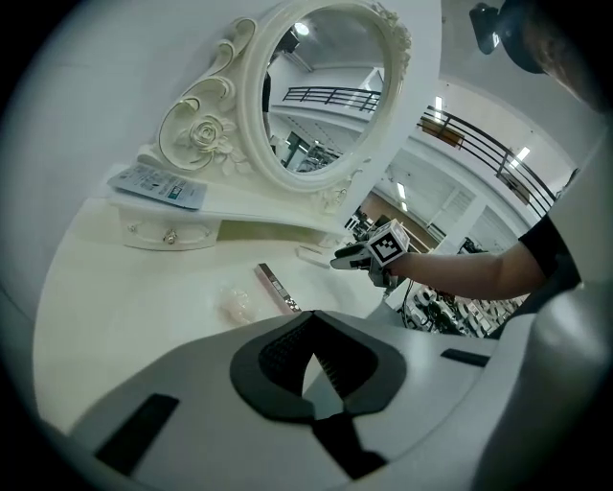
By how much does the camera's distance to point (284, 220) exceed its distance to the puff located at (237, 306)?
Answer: The front-to-back separation from the puff located at (237, 306) back to point (284, 220) is 15.2 cm.
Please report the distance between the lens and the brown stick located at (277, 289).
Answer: The depth at the brown stick located at (277, 289) is 25.9 cm.
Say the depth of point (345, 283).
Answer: Judging by eye, point (345, 283) is 45.7 cm from the camera.
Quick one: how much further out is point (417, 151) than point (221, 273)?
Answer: With point (221, 273) set to zero depth, point (417, 151) sits at 174.2 cm.
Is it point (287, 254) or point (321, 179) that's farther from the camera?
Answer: In terms of distance to the camera, between point (287, 254) and point (321, 179) the larger belongs to point (321, 179).
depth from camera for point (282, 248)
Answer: The z-distance from the camera to point (282, 248) is 41.5 cm.
